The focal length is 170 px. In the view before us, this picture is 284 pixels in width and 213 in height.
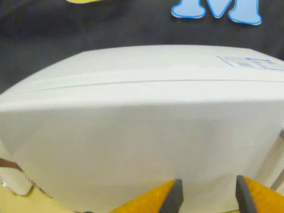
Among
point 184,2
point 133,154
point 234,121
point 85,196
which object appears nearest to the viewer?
point 234,121

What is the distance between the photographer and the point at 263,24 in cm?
47.7

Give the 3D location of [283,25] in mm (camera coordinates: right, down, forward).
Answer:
(563, -436, 455)

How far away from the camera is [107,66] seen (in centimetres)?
18.2

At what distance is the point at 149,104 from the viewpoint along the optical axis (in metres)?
0.102

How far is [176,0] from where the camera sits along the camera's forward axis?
18.88 inches

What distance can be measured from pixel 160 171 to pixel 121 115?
0.218 feet

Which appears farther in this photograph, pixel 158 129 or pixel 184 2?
pixel 184 2

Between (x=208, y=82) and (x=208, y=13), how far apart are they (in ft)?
1.816

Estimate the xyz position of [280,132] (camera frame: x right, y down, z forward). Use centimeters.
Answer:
(11.3, 2.6, 10.3)

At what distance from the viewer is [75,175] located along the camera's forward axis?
0.150m

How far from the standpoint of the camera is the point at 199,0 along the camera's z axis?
0.468 meters

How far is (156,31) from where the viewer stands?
1.773 feet

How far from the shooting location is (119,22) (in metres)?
0.521

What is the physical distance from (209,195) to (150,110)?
0.141 metres

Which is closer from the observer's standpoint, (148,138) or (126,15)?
(148,138)

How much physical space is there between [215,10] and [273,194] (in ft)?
2.119
